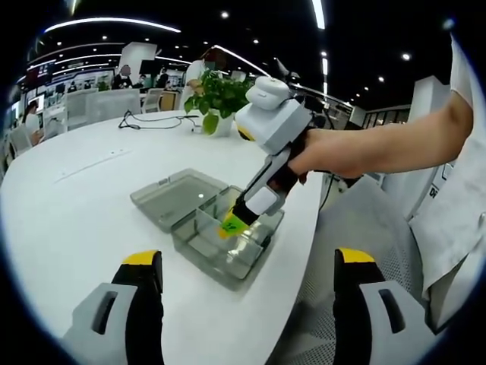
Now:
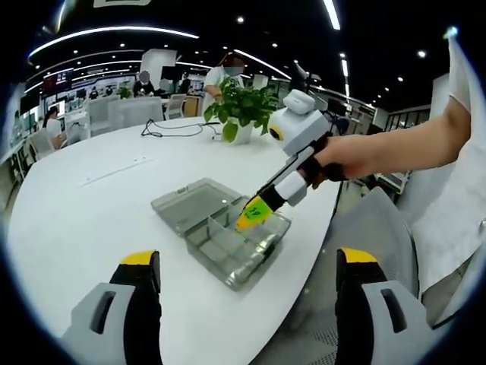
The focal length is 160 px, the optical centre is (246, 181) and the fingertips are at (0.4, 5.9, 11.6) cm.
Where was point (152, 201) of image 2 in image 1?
[131, 194]
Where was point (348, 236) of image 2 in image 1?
[340, 226]
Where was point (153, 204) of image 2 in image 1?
[133, 197]
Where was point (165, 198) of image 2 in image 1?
[145, 190]
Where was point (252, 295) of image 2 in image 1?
[251, 293]
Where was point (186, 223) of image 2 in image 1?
[171, 217]
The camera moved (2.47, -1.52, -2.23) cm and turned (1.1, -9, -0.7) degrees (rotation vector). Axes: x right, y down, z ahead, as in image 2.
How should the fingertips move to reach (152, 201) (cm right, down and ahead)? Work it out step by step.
Match in image 1: (131, 194)
Lens distortion: too large to triangulate
Depth by eye ≈ 28.0 cm
Right of the camera ≈ -18.9 cm
Down from the camera ≈ 4.1 cm
Offset = (right, down, depth) − fingertips = (-18.9, 4.1, 28.0) − (0.4, 5.9, 11.6) = (-19.3, -1.8, 16.4) cm
Between the fingers? no
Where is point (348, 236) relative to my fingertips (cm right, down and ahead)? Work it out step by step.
Match in image 1: (340, 226)
Lens distortion: too large to triangulate
Depth by eye ≈ 26.5 cm
Right of the camera ≈ 21.0 cm
Down from the camera ≈ 11.2 cm
Offset = (right, down, depth) − fingertips = (21.0, 11.2, 26.5) − (0.4, 5.9, 11.6) = (20.6, 5.3, 14.9) cm
Between the fingers? no
